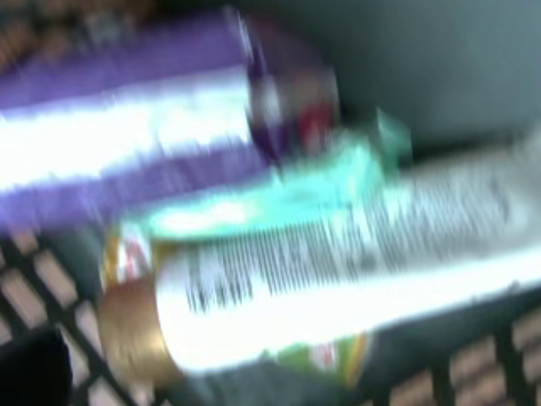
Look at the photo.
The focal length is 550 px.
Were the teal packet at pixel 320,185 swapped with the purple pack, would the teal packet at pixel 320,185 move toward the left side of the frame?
Yes
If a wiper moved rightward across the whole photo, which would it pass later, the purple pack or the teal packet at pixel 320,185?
The teal packet
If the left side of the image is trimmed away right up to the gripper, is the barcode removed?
Yes
